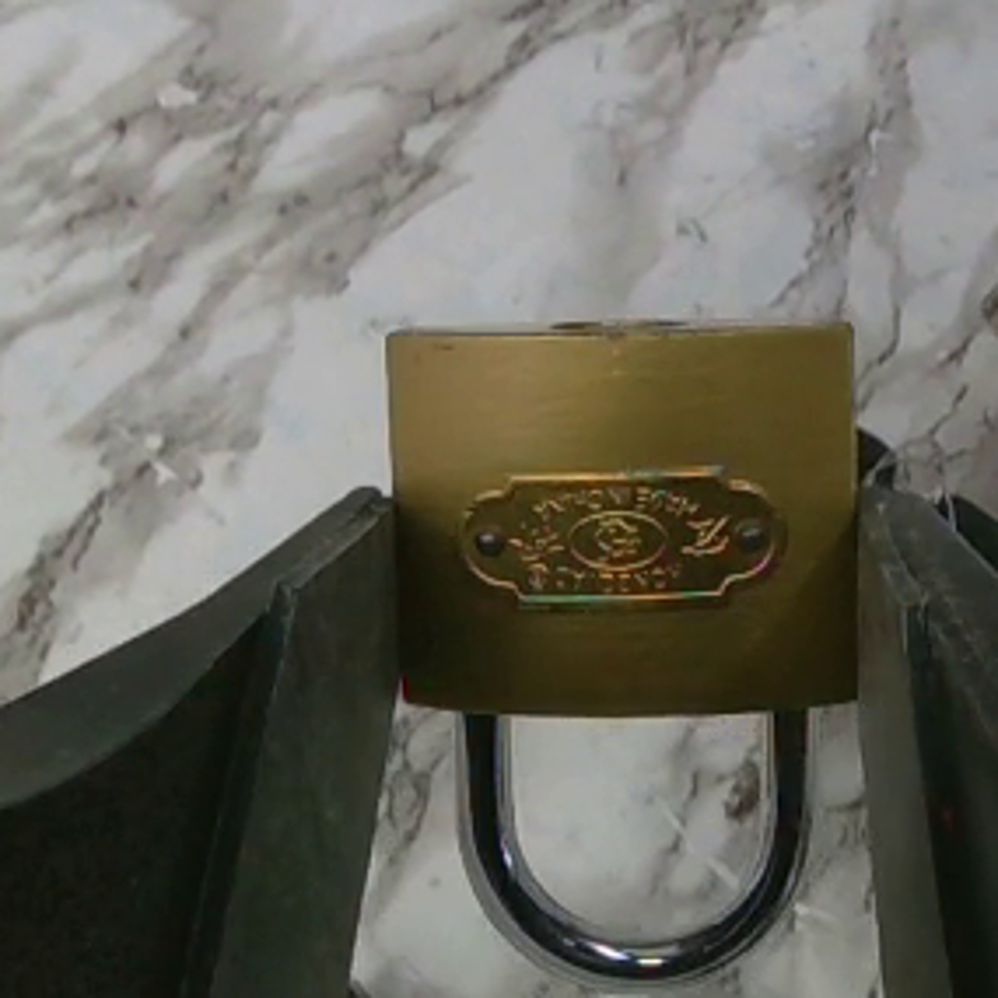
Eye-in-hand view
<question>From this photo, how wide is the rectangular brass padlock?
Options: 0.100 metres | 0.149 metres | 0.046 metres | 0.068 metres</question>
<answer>0.046 metres</answer>
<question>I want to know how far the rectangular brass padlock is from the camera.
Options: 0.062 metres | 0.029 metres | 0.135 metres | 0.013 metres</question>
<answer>0.135 metres</answer>
